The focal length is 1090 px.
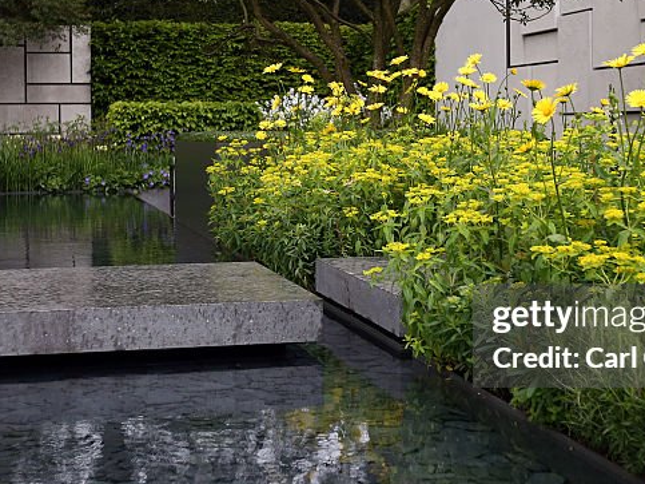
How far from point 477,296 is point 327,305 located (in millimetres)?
2209

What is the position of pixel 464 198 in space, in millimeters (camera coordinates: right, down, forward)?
(632, -194, 4835)

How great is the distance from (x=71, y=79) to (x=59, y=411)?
54.2 ft

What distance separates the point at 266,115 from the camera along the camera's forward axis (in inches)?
366

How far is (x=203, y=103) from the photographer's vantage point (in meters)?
17.2

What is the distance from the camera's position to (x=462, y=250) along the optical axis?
435 cm

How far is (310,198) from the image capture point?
6.56 meters

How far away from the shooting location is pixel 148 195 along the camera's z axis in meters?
14.6

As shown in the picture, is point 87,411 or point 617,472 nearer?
point 617,472

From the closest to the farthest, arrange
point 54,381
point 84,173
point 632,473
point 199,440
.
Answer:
1. point 632,473
2. point 199,440
3. point 54,381
4. point 84,173

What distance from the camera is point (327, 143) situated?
7154 mm

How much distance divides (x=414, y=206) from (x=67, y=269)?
6.27 ft

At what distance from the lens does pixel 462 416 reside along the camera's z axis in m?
3.93

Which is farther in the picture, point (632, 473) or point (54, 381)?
point (54, 381)

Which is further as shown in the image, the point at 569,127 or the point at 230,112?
the point at 230,112

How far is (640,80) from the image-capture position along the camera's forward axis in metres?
13.5

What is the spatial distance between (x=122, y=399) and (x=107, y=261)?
3.69 m

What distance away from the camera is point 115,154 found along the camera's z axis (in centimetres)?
1603

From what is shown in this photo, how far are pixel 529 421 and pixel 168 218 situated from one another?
8.35m

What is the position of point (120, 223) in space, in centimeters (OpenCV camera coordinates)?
(-201, -18, 1088)

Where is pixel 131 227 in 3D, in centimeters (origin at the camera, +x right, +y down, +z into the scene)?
(-183, -14, 1045)

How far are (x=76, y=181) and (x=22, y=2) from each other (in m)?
4.31

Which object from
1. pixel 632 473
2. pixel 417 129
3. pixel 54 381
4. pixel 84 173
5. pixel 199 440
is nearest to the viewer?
pixel 632 473
